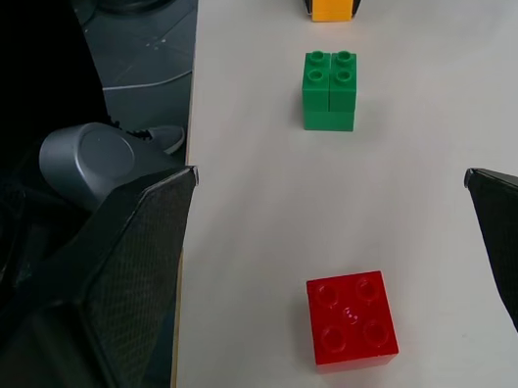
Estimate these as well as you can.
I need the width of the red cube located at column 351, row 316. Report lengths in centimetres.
3.0 cm
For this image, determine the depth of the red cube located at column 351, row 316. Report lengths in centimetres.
14.5 cm
